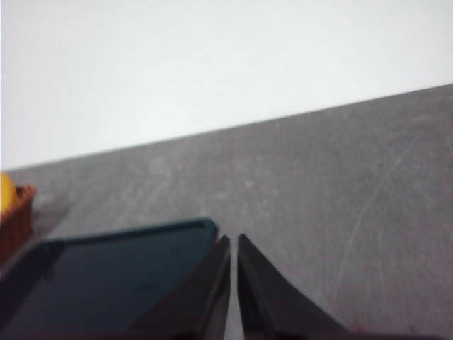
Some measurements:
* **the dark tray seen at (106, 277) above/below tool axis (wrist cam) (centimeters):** down by 17
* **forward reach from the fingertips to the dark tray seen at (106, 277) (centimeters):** 19
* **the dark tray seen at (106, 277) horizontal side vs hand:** left
